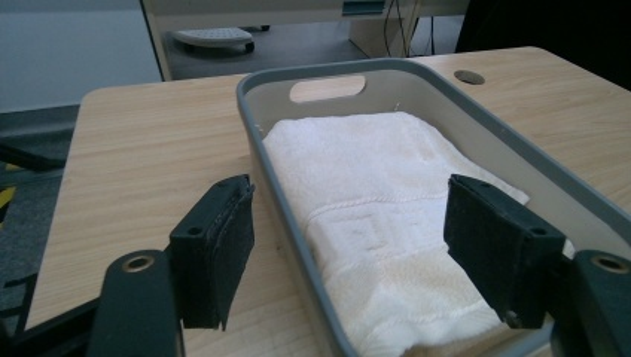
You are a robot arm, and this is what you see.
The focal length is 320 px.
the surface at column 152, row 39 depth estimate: 121.2 cm
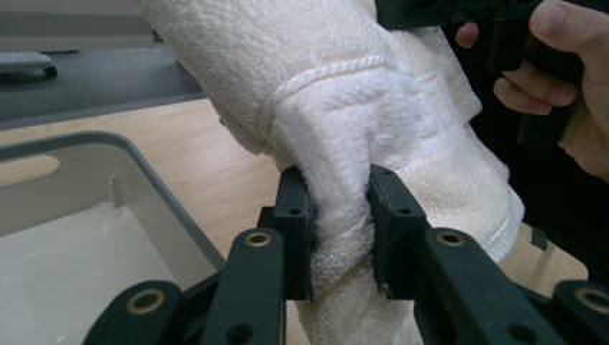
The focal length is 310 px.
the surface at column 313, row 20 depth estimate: 9.6 cm
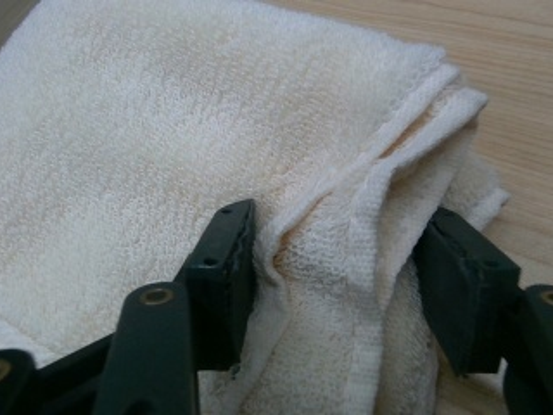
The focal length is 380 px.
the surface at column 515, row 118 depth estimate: 12.3 cm
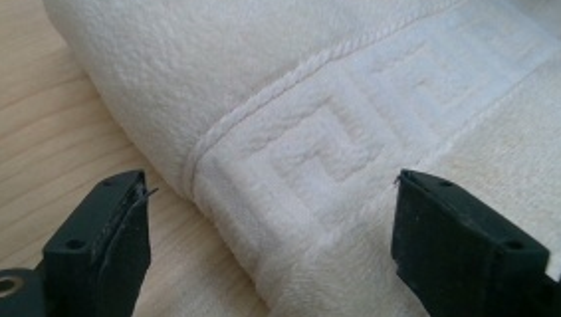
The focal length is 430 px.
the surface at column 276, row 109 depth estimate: 12.5 cm
